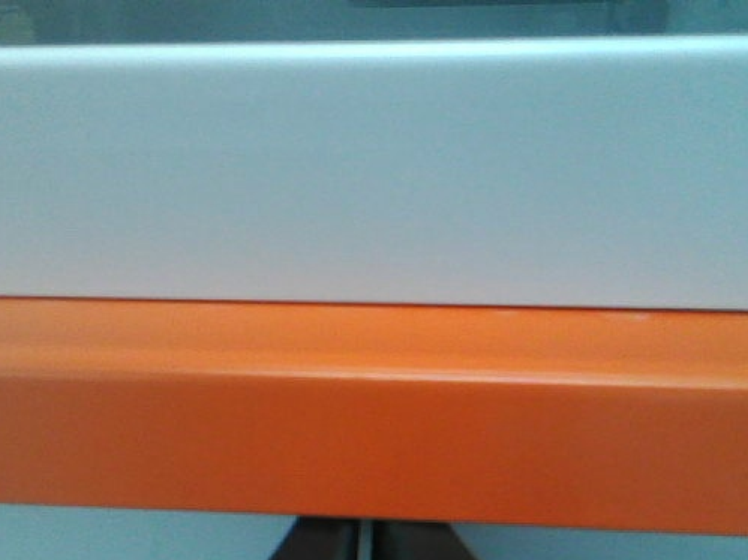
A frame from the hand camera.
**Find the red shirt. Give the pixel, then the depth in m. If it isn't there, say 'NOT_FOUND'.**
NOT_FOUND

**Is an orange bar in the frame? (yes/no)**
Yes

